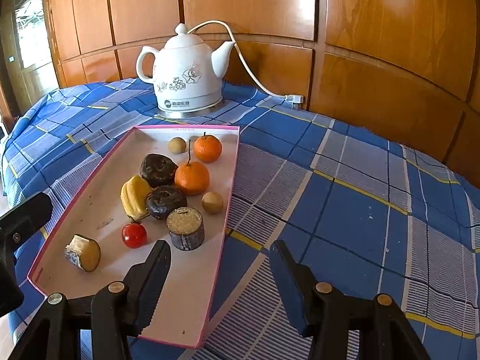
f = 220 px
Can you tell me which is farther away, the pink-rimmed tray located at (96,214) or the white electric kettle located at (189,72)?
The white electric kettle.

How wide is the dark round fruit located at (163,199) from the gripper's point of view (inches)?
About 1.6 in.

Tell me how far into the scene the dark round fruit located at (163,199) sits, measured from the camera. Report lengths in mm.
About 221 mm.

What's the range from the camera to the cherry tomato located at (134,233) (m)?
About 0.198 m.

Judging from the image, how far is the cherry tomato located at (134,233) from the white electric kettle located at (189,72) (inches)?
About 12.4 in.

